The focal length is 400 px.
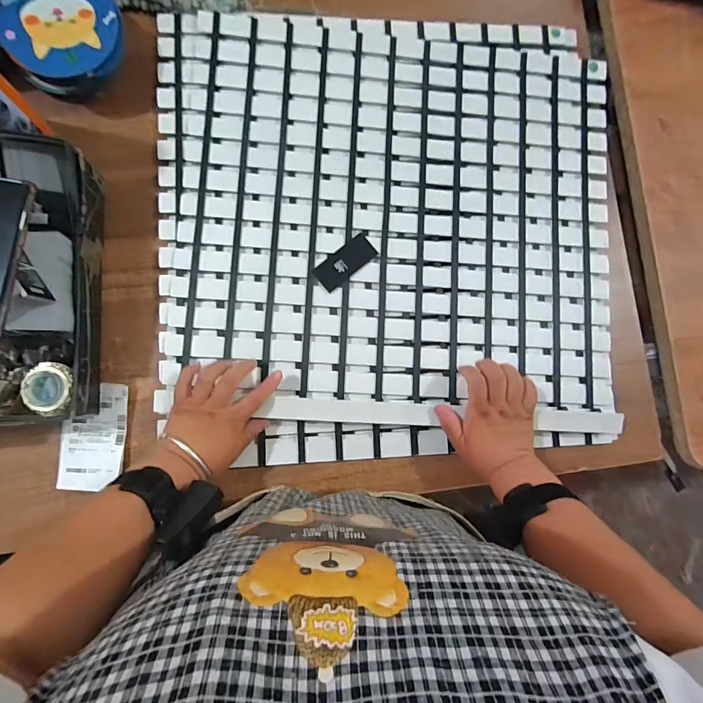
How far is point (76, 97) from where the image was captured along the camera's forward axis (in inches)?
21.42

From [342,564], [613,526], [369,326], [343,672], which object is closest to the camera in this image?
[343,672]

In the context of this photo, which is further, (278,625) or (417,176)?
(417,176)

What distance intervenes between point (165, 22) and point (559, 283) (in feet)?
2.215

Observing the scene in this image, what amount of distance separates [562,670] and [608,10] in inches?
36.15

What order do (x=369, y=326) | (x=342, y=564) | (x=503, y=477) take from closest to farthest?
(x=342, y=564) → (x=503, y=477) → (x=369, y=326)

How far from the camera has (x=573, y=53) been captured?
0.624m

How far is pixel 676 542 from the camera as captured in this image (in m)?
1.457

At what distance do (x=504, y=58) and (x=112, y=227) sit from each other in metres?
0.626

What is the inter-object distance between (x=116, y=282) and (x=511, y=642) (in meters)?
0.567

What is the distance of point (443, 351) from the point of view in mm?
555

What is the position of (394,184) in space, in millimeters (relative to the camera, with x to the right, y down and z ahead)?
(62, -242, 575)

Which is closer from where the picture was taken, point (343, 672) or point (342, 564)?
point (343, 672)

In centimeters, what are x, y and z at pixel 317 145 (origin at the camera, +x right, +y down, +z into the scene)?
(-4.8, -29.1, 56.1)

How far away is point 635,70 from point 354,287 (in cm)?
60.0

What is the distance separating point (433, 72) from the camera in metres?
0.595

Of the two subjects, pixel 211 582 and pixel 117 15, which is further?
pixel 117 15

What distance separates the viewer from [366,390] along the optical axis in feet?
1.747

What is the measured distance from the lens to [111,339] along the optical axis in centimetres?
52.9

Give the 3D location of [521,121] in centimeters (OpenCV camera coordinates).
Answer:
(25.7, -34.7, 60.3)

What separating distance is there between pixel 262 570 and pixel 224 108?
586mm

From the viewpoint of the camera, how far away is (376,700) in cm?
15.7

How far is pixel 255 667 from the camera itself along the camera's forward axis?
6.32 inches
